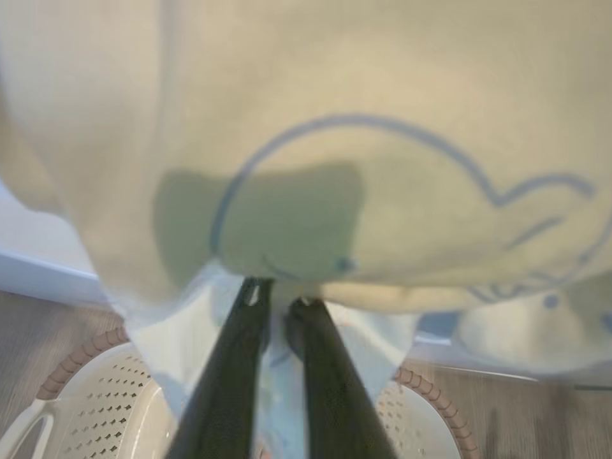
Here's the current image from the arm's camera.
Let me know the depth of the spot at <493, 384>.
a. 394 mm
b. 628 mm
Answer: a. 394 mm
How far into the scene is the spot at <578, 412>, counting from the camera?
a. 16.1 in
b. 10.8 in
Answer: a. 16.1 in
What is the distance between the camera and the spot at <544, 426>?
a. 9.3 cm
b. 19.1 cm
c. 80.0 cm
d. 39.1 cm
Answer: d. 39.1 cm
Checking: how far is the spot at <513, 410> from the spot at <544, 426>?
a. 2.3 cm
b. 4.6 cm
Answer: b. 4.6 cm
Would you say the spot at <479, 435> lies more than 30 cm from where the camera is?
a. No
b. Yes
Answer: b. Yes
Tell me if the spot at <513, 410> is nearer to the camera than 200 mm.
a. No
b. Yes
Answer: a. No
